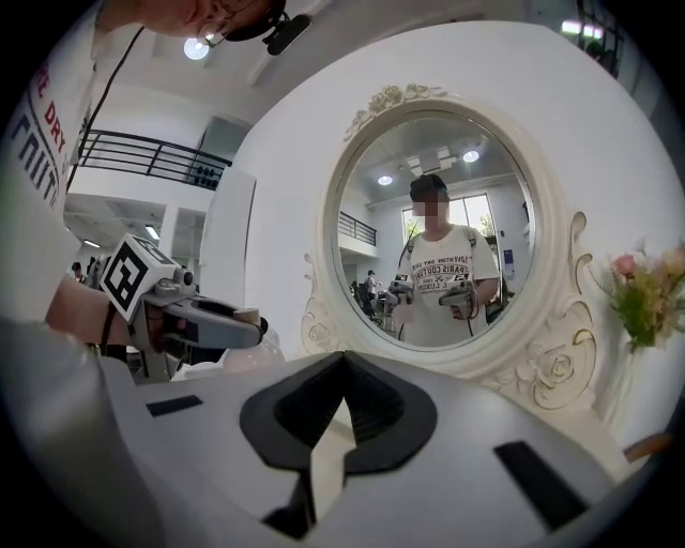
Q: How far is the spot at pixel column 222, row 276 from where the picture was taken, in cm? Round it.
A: around 90 cm
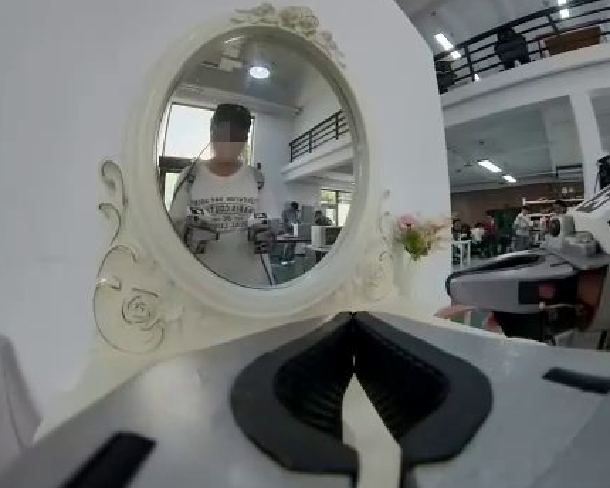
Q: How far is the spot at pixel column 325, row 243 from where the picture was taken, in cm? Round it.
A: around 52 cm
